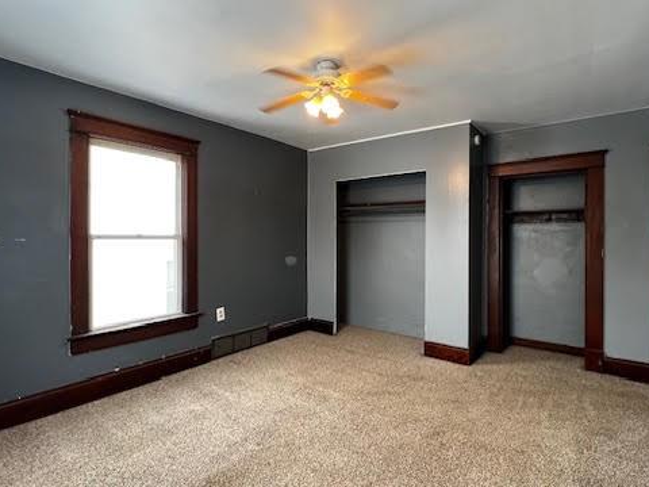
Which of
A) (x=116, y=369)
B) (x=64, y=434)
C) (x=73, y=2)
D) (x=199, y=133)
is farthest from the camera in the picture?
(x=199, y=133)

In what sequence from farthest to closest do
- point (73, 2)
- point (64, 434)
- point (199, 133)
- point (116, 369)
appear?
point (199, 133)
point (116, 369)
point (64, 434)
point (73, 2)

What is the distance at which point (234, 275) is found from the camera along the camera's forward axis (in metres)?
4.05

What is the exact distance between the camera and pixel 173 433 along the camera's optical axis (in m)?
2.39

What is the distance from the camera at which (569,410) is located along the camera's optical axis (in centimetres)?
275

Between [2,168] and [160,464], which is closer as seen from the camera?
[160,464]

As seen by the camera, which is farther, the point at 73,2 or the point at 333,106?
the point at 333,106

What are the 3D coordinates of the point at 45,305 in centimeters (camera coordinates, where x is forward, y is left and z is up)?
(266, 198, -44)

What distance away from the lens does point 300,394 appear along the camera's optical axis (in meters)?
3.00

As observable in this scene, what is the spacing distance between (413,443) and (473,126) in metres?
2.98

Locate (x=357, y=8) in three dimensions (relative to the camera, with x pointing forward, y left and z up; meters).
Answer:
(1.92, -0.17, 1.18)

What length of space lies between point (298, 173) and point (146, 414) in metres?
3.18

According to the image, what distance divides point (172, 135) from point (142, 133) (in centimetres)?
28

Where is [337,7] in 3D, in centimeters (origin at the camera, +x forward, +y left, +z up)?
(191, -6, 119)

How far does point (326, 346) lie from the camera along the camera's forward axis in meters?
4.28

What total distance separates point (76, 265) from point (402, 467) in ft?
8.57

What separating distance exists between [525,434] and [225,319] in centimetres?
278

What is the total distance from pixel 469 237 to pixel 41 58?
3724mm

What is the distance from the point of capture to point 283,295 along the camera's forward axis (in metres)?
4.63

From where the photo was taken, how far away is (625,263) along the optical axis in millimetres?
3457

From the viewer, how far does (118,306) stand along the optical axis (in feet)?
10.3

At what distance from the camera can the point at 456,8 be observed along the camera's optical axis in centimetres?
193
